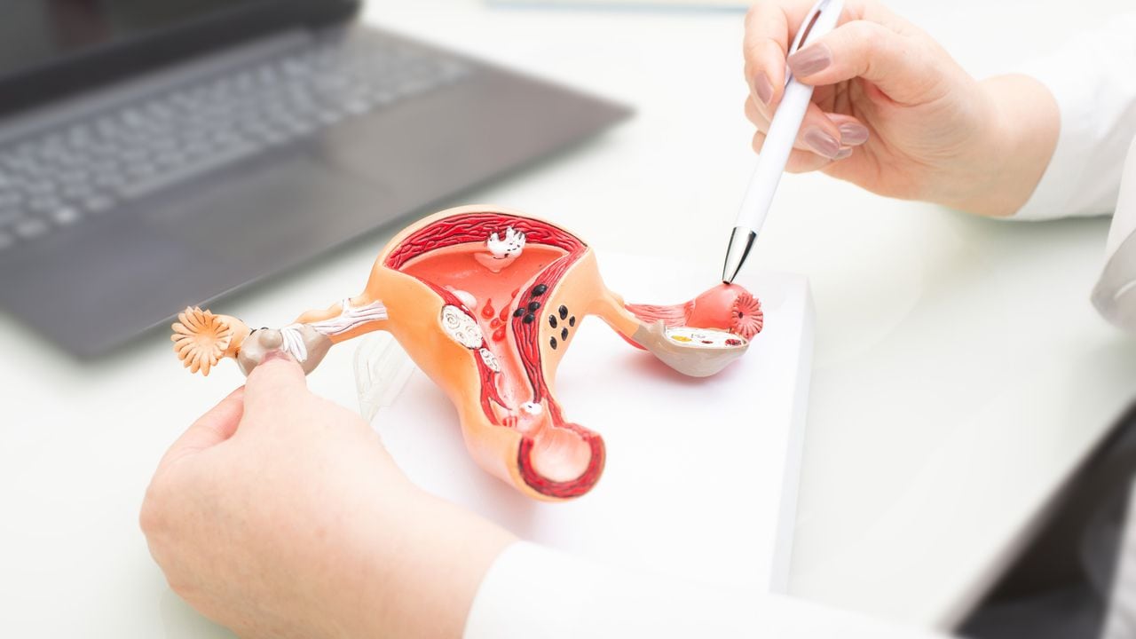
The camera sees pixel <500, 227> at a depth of 19.3 inches.
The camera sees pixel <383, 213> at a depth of 25.1 inches.
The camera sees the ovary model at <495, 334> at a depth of 18.9 inches.
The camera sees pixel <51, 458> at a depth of 20.5 inches.
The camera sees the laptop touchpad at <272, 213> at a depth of 25.2 inches.
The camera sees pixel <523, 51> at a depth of 33.7 inches.
